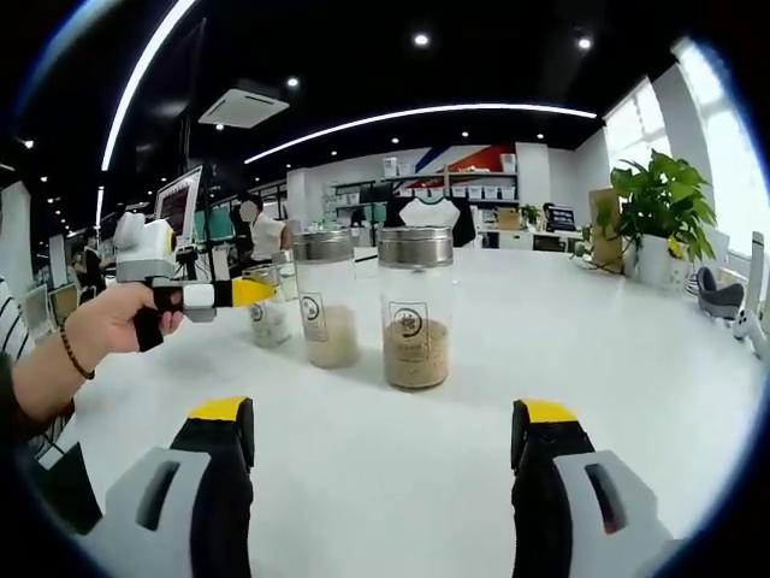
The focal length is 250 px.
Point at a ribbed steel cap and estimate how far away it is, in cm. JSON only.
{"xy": [407, 247], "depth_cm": 15.7}
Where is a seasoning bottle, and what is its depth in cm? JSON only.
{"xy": [271, 330], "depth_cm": 25.8}
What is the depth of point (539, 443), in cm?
6.3
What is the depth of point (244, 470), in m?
0.06
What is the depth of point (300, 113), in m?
3.15
